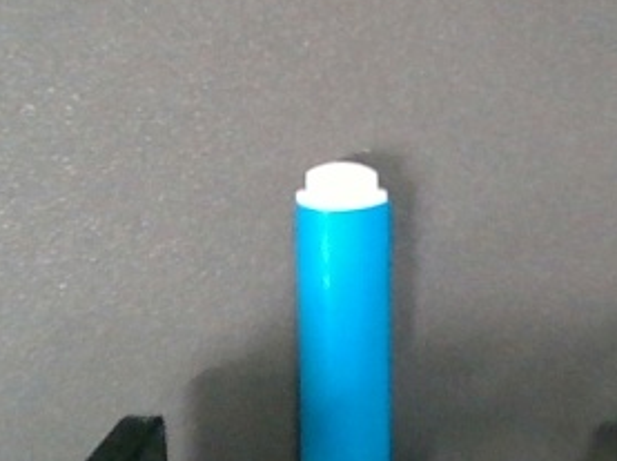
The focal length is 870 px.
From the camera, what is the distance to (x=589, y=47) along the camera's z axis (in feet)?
0.457

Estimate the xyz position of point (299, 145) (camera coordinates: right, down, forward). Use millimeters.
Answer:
(-1, -15, 152)

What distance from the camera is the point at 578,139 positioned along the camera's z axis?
0.468ft

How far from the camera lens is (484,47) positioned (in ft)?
0.467

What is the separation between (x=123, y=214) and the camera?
6.30 inches

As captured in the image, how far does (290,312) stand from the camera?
0.158 metres

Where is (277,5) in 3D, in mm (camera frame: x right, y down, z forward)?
(-5, -39, 148)

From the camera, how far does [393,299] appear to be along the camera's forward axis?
15.4 centimetres

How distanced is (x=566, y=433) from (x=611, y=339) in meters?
0.019

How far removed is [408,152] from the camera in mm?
148

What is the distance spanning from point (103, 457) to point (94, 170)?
49 millimetres

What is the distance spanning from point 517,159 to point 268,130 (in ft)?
0.143

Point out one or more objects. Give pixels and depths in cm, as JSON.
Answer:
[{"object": "blue marker", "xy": [346, 370], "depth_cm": 14.5}]

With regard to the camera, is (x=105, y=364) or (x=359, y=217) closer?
(x=359, y=217)

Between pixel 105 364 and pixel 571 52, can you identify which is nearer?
pixel 571 52

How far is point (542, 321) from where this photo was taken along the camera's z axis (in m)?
0.150

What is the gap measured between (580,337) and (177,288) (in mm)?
72
